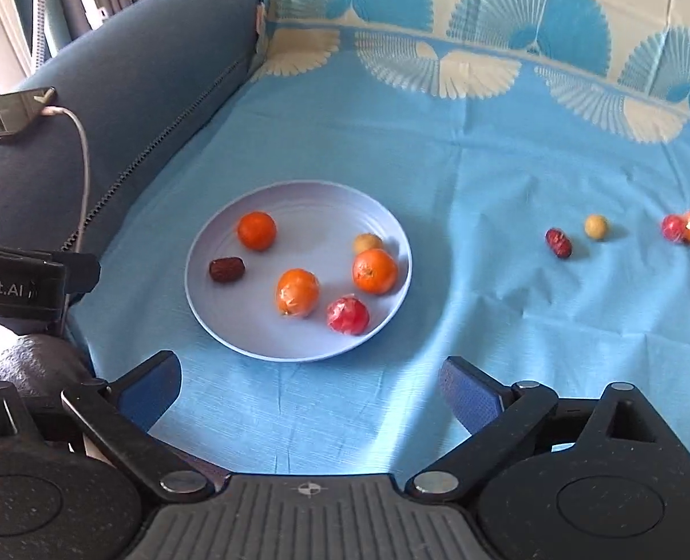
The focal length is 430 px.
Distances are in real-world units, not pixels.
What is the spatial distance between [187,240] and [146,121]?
0.162m

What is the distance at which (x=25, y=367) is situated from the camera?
0.275 m

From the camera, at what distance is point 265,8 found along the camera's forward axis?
0.597 meters

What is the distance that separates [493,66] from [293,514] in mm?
676

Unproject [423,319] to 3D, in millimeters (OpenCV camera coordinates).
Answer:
(64, 33, 346)

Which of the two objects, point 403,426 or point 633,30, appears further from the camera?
point 633,30

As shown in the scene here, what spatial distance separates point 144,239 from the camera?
39.4cm

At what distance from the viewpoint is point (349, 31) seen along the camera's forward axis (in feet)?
2.019

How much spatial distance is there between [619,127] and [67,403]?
2.182 ft

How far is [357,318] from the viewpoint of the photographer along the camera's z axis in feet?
1.074

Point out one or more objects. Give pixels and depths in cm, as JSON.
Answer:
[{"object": "small yellow fruit", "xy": [367, 242], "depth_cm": 37.1}, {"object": "wrapped red fruit", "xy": [348, 315], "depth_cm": 32.5}, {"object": "plate", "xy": [229, 327], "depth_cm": 34.2}, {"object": "blue sheet", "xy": [487, 332], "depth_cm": 33.5}, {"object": "date", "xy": [226, 270], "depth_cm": 36.4}]

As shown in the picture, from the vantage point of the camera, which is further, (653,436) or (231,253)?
(231,253)

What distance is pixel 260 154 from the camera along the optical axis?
1.566ft

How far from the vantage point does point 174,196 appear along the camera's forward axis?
0.431 metres

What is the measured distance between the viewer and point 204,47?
19.70 inches

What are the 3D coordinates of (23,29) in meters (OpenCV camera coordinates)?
(-0.732, -0.574, 0.649)

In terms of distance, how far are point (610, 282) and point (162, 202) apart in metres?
0.465

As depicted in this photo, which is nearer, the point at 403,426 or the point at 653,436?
the point at 653,436
